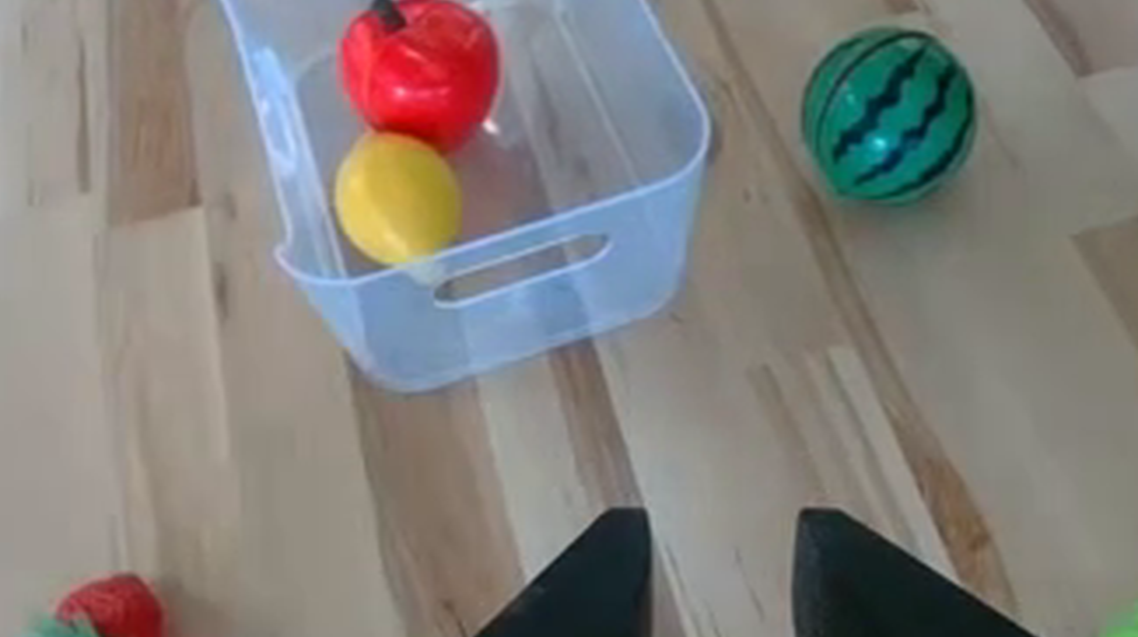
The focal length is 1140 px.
(1) Which direction should a lid resting on the yellow lemon @ (393, 180) be shifted in the image to cover the striped green watermelon @ (891, 85) instead, left or right?
Solution: right
(2) Sorting the red pepper @ (414, 43) and the yellow lemon @ (393, 180) by pixel row counted from the top, smallest first, which ends up first in the list: the red pepper @ (414, 43) or the yellow lemon @ (393, 180)?
Solution: the red pepper
(3) To approach the striped green watermelon @ (891, 85) from the side away from the yellow lemon @ (393, 180), do I come in from the left or right, in the camera view?
Solution: right
